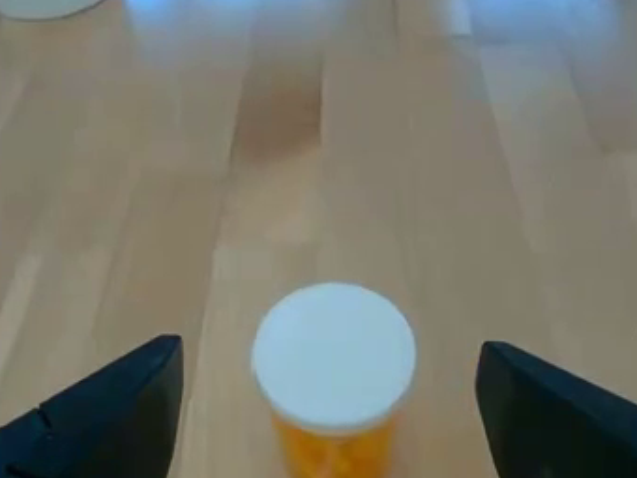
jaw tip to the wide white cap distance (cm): 6.0
